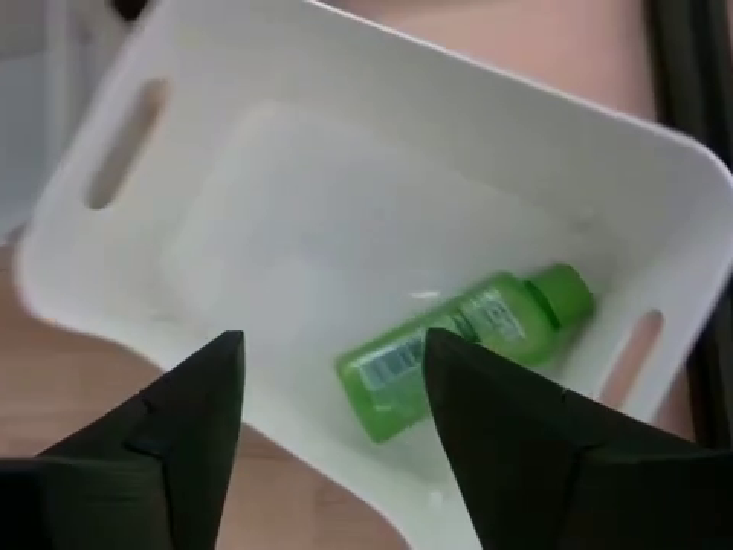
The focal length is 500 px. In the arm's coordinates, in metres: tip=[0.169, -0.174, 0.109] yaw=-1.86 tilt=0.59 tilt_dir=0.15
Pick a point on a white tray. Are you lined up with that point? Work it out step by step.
White tray: pixel (268, 214)
Going straight down, the gripper lands at: (385, 357)
Gap right in the picture ≈ -0.057 m
Gap up in the picture ≈ 0.069 m
Picture right, in the arm's axes = (cos(yaw), sin(yaw)) = (cos(-1.86), sin(-1.86)) = (-0.285, -0.958)
Picture up, in the arm's axes = (-sin(yaw), cos(yaw)) = (0.958, -0.285)
Move = gap right · picture right + gap up · picture up = -0.057 · (-0.285, -0.958) + 0.069 · (0.958, -0.285) = (0.082, 0.035) m
New position = tip + move = (0.169, -0.174) + (0.082, 0.035) = (0.251, -0.139) m
Distance to move = √(0.082² + 0.035²) = 0.089 m
Lined up (within 0.02 m)? 0.089 ≥ 0.02, so no
